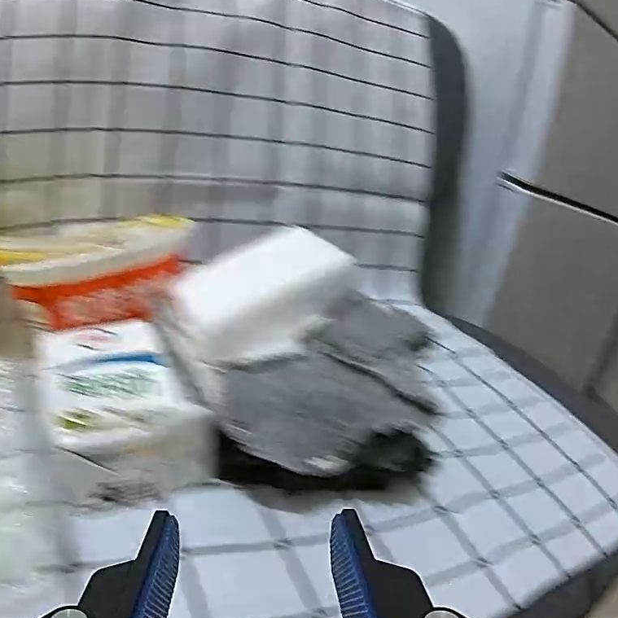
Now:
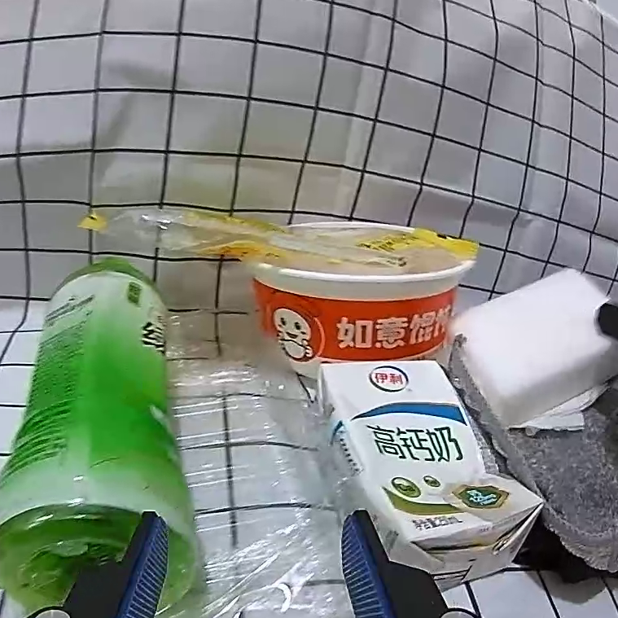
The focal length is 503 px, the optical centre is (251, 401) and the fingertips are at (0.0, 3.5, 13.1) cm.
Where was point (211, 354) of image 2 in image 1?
out of view
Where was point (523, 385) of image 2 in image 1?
[223, 325]
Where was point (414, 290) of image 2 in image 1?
[125, 264]
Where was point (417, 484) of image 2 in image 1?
[93, 412]
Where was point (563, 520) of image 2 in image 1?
[243, 430]
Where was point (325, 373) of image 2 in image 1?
[48, 345]
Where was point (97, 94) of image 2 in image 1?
out of view
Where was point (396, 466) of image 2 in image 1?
[78, 402]
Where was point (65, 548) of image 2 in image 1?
out of view
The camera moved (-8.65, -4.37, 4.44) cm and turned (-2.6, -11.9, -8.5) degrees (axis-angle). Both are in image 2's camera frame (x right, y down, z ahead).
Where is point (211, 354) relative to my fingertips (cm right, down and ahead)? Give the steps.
In image 1: out of view, so can't triangulate
Estimated depth ≈ 30.4 cm
Right of the camera = (x − centre x) × depth ÷ focal length = (211 − 251) × 30.4 ÷ 503 = -2.4 cm
Down from the camera = (y − centre y) × depth ÷ focal length = (354 − 401) × 30.4 ÷ 503 = -2.8 cm
From the fingertips = (right, down, depth) − fingertips = (-2.4, -2.8, 30.4) − (0.0, 3.5, 13.1) = (-2.4, -6.3, 17.3) cm
Is that point where the fingertips would close? no
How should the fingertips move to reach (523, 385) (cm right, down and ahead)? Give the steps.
In image 1: (223, 325)
Lens distortion: too large to triangulate
Estimated depth ≈ 22.2 cm
Right of the camera ≈ 13.4 cm
Down from the camera ≈ -0.8 cm
From the fingertips = (right, down, depth) − fingertips = (13.4, -0.8, 22.2) − (0.0, 3.5, 13.1) = (13.4, -4.3, 9.1) cm
Is that point where the fingertips would close? no
